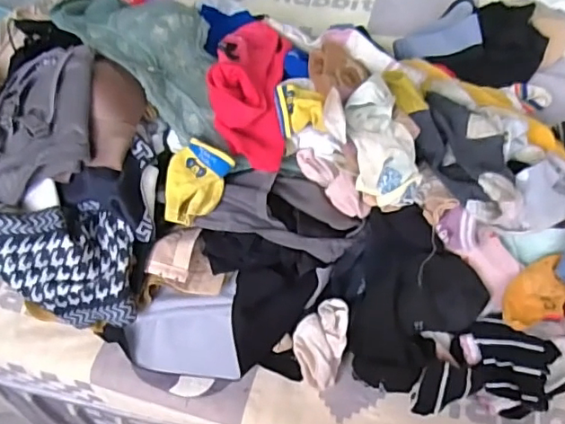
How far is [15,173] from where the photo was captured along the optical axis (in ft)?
1.971

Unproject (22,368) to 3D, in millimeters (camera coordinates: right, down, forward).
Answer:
(-318, 192, 672)

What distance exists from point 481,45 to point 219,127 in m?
0.464

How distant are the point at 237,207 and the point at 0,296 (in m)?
0.339

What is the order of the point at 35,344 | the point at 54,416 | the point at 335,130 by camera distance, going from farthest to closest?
the point at 54,416 > the point at 35,344 > the point at 335,130

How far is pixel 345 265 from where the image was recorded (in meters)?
0.612

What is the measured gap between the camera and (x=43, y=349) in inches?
25.62

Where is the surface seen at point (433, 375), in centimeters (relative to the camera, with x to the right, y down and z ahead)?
(15.5, 16.8, 56.2)

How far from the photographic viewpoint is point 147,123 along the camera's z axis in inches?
25.17

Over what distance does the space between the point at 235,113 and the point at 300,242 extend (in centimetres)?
15.9

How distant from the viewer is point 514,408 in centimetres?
55.7

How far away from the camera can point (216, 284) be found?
1.968ft

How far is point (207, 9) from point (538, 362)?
612 millimetres

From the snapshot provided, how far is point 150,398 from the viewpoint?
2.046 ft

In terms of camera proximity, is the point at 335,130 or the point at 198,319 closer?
the point at 335,130

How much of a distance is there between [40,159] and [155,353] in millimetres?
246

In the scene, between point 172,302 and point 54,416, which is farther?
point 54,416

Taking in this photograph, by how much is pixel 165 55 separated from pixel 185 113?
3.25 inches

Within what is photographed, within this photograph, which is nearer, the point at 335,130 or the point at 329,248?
the point at 335,130

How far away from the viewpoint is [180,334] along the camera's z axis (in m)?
0.622

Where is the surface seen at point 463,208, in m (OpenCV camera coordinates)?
(0.189, -0.003, 0.571)

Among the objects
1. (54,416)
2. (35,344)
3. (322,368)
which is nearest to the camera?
(322,368)

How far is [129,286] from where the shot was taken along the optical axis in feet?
1.929
